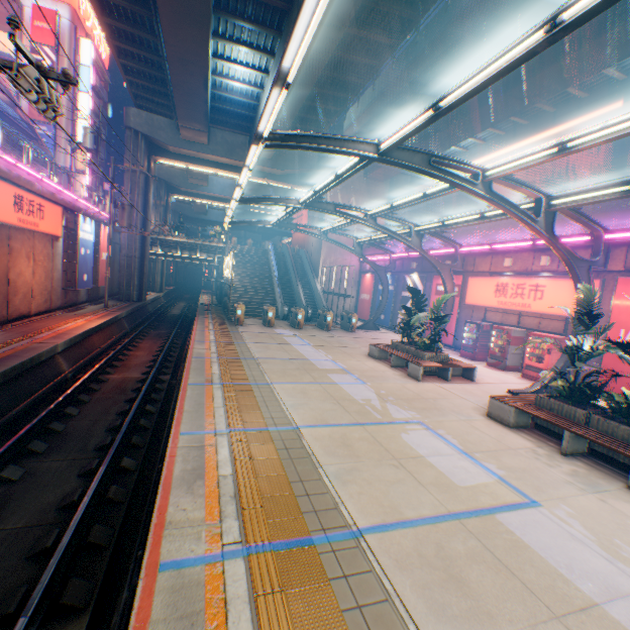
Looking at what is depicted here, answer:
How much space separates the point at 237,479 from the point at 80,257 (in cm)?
1950

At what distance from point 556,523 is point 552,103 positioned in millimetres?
24080

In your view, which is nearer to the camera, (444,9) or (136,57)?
(444,9)

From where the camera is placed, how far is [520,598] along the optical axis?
11.5ft

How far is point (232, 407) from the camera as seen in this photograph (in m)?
7.75

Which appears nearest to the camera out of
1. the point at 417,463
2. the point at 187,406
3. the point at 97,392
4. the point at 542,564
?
the point at 542,564

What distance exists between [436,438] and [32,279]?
18391mm

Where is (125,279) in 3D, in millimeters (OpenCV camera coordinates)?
(-15811, -2981, 26866)

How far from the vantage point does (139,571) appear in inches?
158

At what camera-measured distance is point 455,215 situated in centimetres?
4899

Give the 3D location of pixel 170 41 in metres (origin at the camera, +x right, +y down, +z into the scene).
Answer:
(-6.95, -13.08, 15.44)

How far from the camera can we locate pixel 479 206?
4491 centimetres

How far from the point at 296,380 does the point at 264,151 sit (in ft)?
78.3

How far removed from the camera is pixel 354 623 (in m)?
3.07

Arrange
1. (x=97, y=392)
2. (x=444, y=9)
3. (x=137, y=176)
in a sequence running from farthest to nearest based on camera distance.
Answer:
(x=137, y=176) > (x=444, y=9) > (x=97, y=392)

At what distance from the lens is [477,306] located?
710 inches

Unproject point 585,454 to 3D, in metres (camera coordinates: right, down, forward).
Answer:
(6.02, 3.12, 7.24)

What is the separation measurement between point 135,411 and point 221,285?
2542 cm

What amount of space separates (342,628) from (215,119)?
30.7 m

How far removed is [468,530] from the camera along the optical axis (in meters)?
4.45

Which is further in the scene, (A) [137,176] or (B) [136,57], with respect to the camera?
(A) [137,176]

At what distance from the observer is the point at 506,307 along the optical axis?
16298 mm

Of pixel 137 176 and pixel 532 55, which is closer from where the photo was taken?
pixel 532 55
